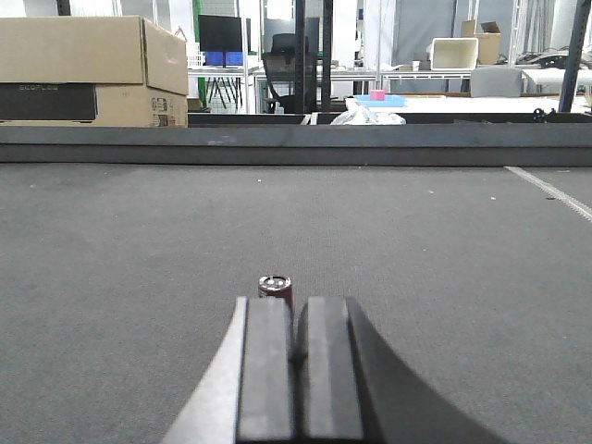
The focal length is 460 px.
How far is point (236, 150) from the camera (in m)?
0.931
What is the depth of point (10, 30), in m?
0.910
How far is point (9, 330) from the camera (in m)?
0.402
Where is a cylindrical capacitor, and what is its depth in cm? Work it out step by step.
Pixel: (274, 286)
Edge pixels: (259, 294), (291, 294)
Size in pixels = 291 − 259 = 32 px
Actual size ≈ 2.9 cm
Depth = focal length × actual size ÷ size in pixels = 460 × 2.9 ÷ 32 = 41.7 cm
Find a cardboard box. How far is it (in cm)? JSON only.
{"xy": [80, 71], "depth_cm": 92.3}
